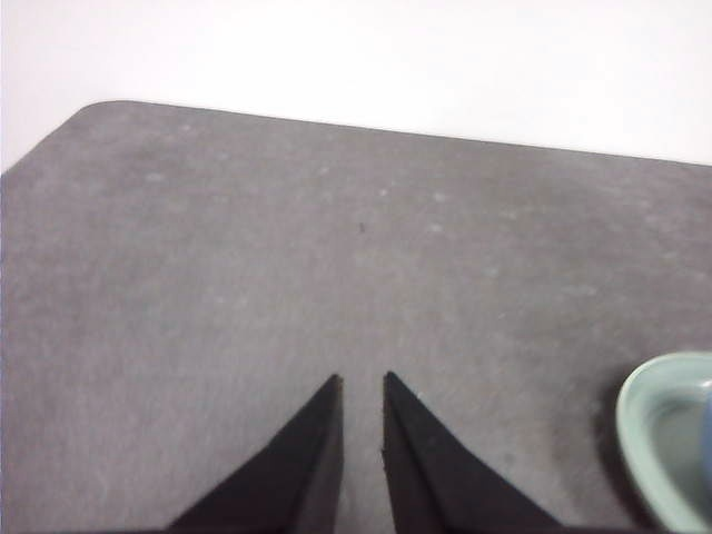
Pixel (632, 441) or pixel (267, 342), which one's closer? Answer in a sentence.

Pixel (632, 441) is nearer.

Which is farther away in this picture, pixel (593, 418) or pixel (495, 41)? Answer in a sentence.

I'd go with pixel (495, 41).

Tell me the distance from the viewpoint to pixel (263, 236). Tell me briefly.

0.457 m or so.

What's the depth of pixel (596, 367) in this frame? Answer in a sentence.

The camera is 0.374 m from pixel (596, 367).

Estimate how far from the lens pixel (439, 392) is. Tell me briefly.

Close to 0.331 m.

